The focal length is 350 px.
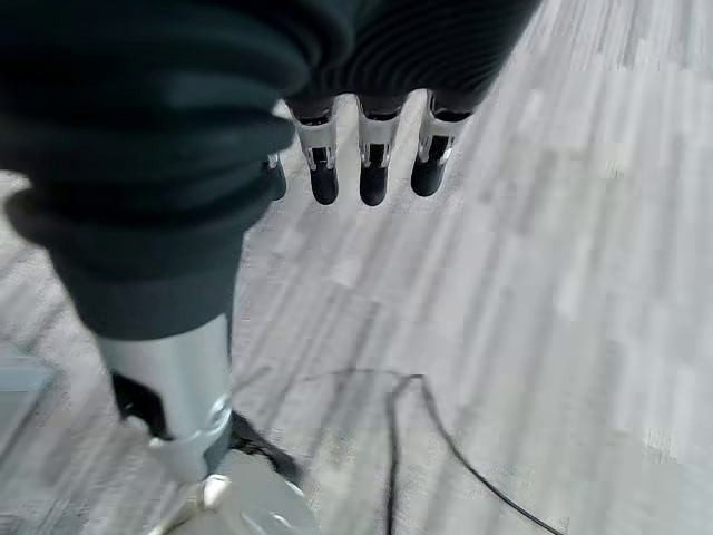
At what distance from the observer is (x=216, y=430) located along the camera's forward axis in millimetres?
80

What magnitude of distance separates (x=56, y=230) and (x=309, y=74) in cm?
4.5

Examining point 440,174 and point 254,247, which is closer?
point 440,174

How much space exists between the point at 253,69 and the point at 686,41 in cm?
138.3

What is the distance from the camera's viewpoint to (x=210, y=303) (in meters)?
0.060

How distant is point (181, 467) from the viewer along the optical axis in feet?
0.265

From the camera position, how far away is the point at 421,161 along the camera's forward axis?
160 millimetres

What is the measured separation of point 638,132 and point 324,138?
93.2 cm

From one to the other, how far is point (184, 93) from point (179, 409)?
0.055 m

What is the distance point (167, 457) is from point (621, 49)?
1.200 m

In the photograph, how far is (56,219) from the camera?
0.046m

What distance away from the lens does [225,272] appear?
61mm

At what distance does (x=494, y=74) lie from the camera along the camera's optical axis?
7.0cm

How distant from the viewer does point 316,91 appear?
0.068 m

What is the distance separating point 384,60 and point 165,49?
0.036 m

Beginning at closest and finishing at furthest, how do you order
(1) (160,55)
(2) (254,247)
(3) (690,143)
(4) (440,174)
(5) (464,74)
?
(1) (160,55) < (5) (464,74) < (4) (440,174) < (2) (254,247) < (3) (690,143)

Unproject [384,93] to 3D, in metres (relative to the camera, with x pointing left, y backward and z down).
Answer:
(-0.009, -0.070, -0.038)

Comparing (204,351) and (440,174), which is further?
(440,174)

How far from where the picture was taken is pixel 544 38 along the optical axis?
0.806 metres

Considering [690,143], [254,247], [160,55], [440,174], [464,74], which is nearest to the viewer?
[160,55]

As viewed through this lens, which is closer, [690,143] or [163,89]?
[163,89]

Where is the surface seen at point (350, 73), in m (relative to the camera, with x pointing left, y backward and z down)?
(-0.002, -0.065, -0.039)

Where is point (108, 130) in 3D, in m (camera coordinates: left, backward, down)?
(0.027, -0.042, -0.018)
